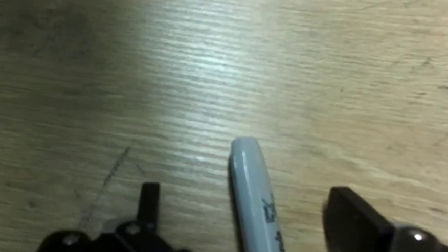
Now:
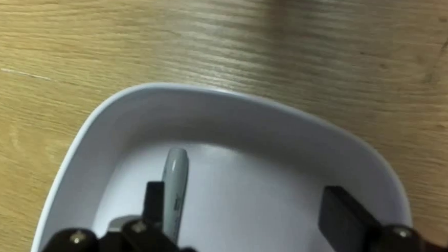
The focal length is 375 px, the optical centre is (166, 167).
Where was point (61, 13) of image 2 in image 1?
out of view
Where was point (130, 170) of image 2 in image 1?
out of view
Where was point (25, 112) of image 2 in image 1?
out of view
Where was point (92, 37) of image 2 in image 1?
out of view
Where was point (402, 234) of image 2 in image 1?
on the gripper
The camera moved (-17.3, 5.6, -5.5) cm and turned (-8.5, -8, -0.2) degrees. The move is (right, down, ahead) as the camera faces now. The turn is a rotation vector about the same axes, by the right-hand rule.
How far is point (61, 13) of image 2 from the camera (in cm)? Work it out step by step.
Match in image 1: out of view, so can't triangulate
Estimated depth ≈ 28.7 cm
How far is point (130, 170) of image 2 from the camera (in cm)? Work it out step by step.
Match in image 1: out of view, so can't triangulate
Estimated depth ≈ 26.1 cm
